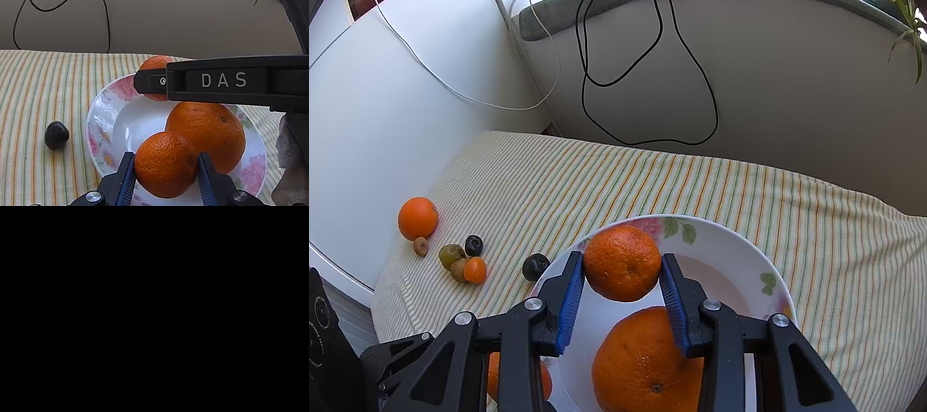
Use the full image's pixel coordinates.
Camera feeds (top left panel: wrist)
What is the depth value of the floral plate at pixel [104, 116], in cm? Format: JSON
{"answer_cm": 18.0}
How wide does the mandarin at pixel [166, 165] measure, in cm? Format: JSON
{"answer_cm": 3.4}
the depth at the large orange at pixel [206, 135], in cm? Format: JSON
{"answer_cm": 15.3}
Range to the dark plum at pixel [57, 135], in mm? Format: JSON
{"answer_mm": 158}
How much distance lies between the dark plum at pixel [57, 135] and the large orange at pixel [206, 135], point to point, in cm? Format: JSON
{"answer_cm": 12.5}
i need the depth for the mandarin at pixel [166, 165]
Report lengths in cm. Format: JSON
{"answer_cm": 9.8}
